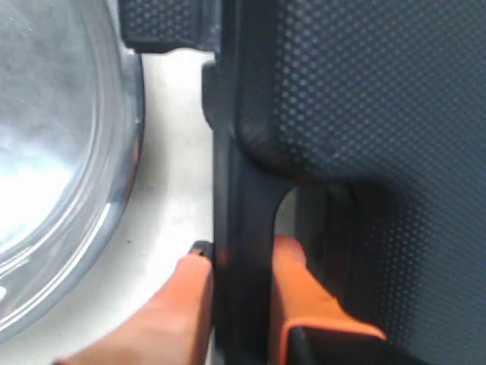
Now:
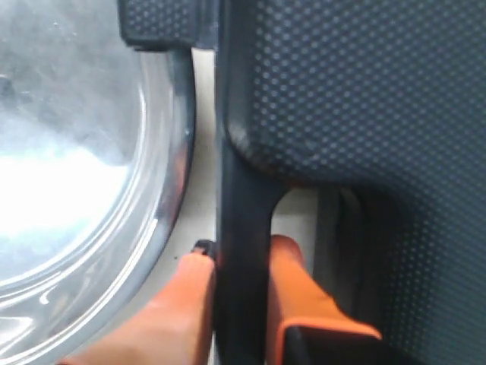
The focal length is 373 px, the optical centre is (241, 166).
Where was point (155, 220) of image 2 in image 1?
[108, 205]
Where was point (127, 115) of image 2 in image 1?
[82, 107]
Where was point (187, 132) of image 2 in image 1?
[137, 121]
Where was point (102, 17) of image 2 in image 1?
[57, 15]
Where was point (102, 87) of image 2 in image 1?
[58, 80]
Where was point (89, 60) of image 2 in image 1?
[45, 55]
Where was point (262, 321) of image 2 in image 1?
on the gripper
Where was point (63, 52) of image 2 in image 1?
[19, 47]
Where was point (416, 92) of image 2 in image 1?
moved
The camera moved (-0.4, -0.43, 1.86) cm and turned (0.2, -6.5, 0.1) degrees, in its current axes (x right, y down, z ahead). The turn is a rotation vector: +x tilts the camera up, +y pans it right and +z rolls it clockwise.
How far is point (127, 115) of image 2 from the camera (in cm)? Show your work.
In image 1: (82, 107)
Lens distortion: small
Corrected for the turn = (82, 107) rotated by (-0.2, 6.5, -0.1) degrees = (130, 111)
Disparity in y = 111 - 115 = -4 px, too small to triangulate
Depth by eye ≈ 15.6 cm
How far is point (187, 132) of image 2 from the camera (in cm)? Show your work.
In image 1: (137, 121)
Lens distortion: small
Corrected for the turn = (137, 121) rotated by (-0.2, 6.5, -0.1) degrees = (181, 124)
Disparity in y = 124 - 132 = -8 px, too small to triangulate
Depth by eye ≈ 12.4 cm
